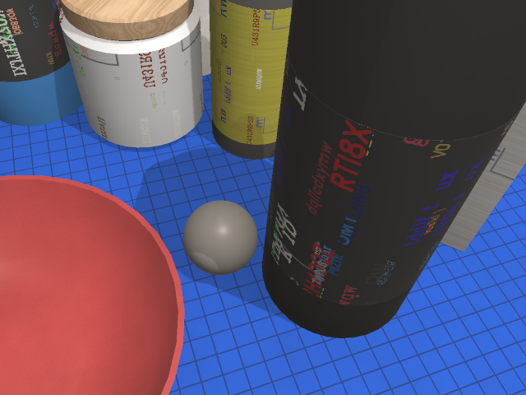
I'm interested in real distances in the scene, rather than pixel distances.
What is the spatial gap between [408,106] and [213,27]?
178 mm

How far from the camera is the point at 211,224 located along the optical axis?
0.272m

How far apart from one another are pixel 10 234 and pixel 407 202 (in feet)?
0.731

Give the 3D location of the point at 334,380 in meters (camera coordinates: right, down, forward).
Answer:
(0.037, 0.096, 0.266)

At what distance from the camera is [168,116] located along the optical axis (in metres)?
0.338

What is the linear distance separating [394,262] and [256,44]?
5.70 inches

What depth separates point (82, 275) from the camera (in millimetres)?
286

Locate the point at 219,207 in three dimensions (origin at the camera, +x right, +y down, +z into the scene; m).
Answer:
(-0.024, 0.006, 0.279)

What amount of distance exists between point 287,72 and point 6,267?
0.665 feet

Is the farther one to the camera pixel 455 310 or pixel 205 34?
pixel 205 34

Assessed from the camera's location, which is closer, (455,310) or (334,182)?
(334,182)

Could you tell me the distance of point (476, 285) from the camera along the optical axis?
1.008ft

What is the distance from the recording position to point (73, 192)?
283 millimetres

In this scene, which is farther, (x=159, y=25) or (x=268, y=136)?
(x=268, y=136)

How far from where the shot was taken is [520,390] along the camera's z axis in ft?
0.883

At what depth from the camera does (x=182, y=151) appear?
0.360 meters

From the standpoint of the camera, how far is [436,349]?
280 mm
